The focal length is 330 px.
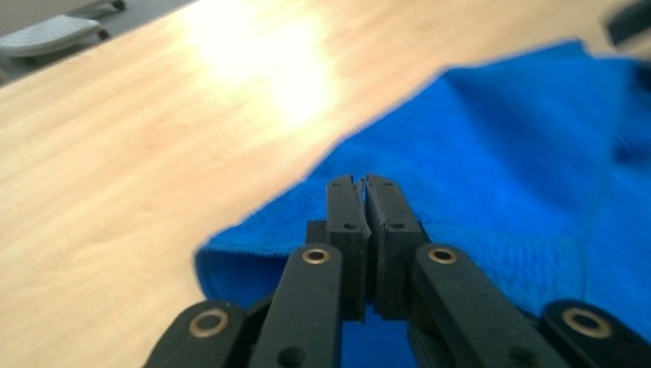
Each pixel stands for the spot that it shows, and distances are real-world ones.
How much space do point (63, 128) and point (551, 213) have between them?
0.335m

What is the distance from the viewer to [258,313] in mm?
65

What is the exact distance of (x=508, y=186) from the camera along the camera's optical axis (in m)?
0.178

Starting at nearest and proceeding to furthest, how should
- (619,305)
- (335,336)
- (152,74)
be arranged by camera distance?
(335,336), (619,305), (152,74)

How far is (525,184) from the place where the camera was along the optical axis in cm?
17.7

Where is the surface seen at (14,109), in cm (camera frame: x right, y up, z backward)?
(-26.3, 6.3, -28.0)

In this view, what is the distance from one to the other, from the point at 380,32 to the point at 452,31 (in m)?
0.062

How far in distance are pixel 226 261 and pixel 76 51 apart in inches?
73.88

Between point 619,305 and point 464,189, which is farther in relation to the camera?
point 464,189

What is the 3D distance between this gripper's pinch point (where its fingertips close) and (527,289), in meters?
0.071

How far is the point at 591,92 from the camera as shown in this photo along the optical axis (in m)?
0.184

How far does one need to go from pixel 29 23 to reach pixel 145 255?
1372 millimetres

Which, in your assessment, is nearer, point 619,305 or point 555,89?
point 619,305

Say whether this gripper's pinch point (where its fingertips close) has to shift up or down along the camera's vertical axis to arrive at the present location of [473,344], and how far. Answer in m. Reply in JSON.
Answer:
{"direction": "down", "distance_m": 0.016}

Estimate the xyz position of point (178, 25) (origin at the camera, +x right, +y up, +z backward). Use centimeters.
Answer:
(-15.4, 16.7, -34.7)

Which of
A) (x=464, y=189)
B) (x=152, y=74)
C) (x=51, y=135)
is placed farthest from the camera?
(x=152, y=74)

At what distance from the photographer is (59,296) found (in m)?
0.170

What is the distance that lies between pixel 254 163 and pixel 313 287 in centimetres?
16.1

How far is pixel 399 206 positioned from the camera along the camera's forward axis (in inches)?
3.63

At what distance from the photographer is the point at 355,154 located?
195mm

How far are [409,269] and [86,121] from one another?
0.283 m

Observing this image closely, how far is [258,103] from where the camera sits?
0.825 ft

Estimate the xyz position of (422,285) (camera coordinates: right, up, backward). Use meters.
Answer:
(0.020, -0.021, -0.067)

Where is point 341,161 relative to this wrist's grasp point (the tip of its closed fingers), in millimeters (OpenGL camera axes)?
(-1, 21, -80)

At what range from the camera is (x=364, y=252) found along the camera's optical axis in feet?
0.263

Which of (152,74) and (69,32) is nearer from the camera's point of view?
(152,74)

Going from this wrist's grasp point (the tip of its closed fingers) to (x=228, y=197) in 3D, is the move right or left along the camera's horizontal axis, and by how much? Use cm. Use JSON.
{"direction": "left", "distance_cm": 6.8}
